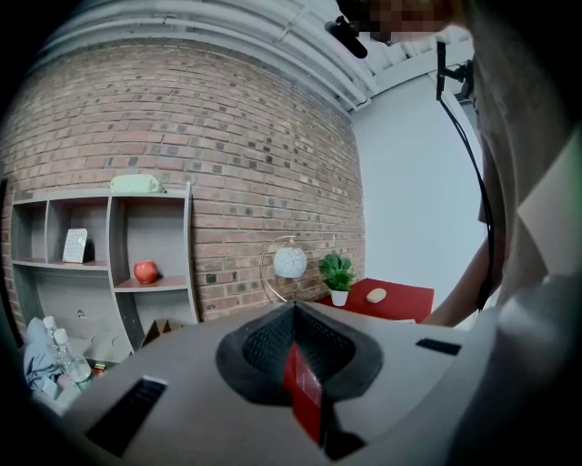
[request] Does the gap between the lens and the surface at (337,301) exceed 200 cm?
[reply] No
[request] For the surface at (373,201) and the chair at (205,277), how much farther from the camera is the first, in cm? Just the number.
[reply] Chair not found
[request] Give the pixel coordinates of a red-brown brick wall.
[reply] (227,136)
